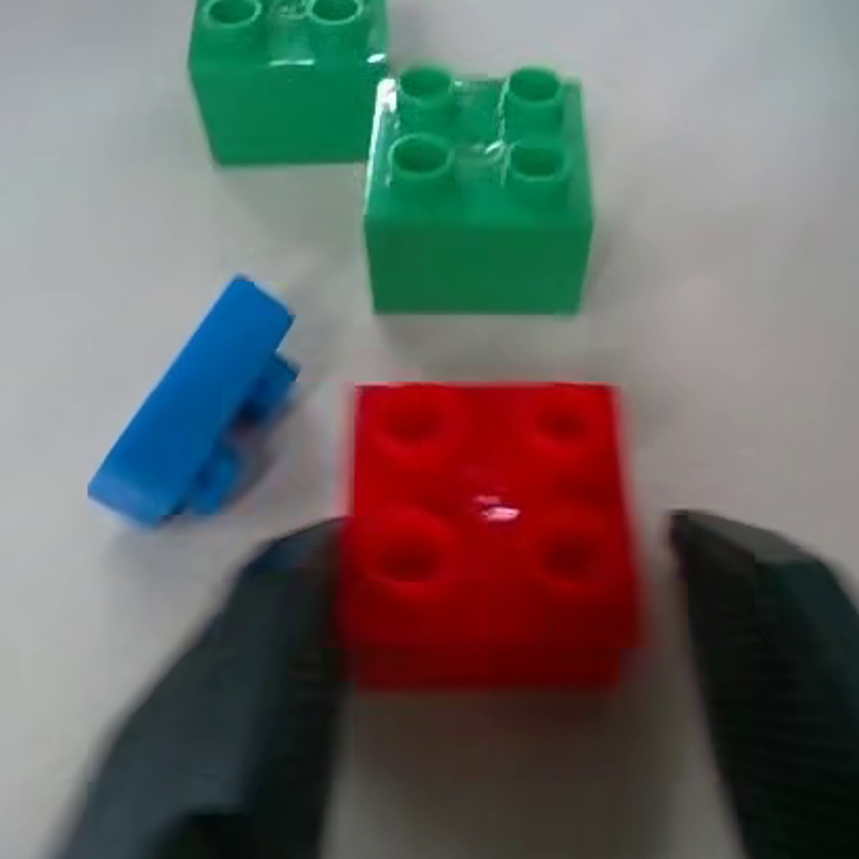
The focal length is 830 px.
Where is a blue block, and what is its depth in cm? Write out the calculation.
Pixel: (176, 459)
Opposite edges: (136, 521), (287, 309)
Apparent span = √((287 − 136)² + (521 − 309)²) = 260 px
Physical span ≈ 3.4 cm
Distance from the camera = focal length × physical span / apparent span = 830 × 3.4 / 260 = 10.9 cm
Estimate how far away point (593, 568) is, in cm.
9.1
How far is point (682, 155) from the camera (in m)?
0.151
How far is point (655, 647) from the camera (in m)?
0.098
